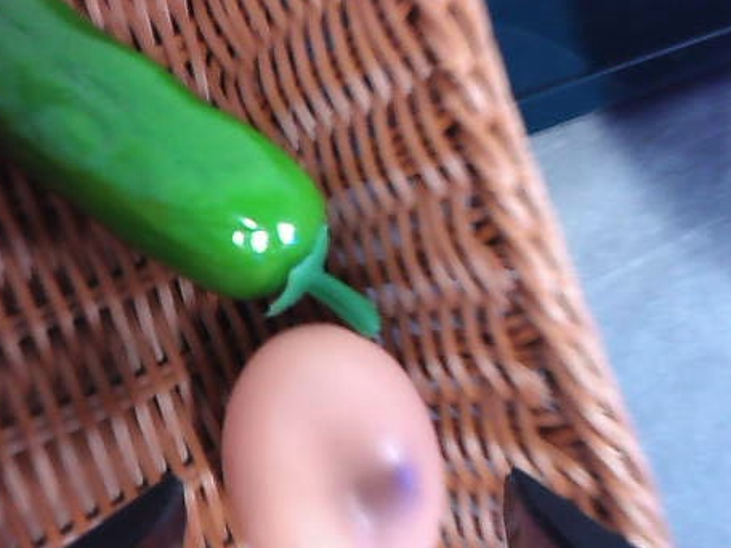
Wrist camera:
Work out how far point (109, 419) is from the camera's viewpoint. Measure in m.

around 0.153 m

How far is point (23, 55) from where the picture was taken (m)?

around 0.129 m

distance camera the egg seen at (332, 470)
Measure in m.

around 0.131 m

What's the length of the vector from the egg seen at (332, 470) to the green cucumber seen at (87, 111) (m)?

around 0.078 m

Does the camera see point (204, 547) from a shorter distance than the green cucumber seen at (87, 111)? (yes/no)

no

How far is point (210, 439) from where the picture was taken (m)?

around 0.162 m

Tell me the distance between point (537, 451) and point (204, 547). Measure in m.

around 0.076 m

